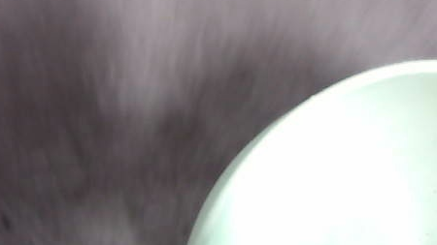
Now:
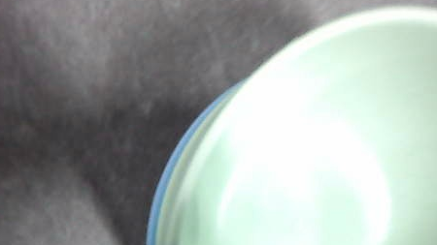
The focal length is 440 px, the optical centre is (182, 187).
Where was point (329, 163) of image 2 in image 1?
out of view
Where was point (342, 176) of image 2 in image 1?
out of view
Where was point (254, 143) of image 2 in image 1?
out of view
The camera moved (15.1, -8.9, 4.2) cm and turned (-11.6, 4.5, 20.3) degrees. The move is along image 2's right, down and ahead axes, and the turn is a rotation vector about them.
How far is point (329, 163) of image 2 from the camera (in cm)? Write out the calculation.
Match in image 1: out of view, so can't triangulate
Depth by eye ≈ 19.2 cm
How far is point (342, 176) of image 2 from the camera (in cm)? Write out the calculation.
Match in image 1: out of view, so can't triangulate
Depth by eye ≈ 19.2 cm
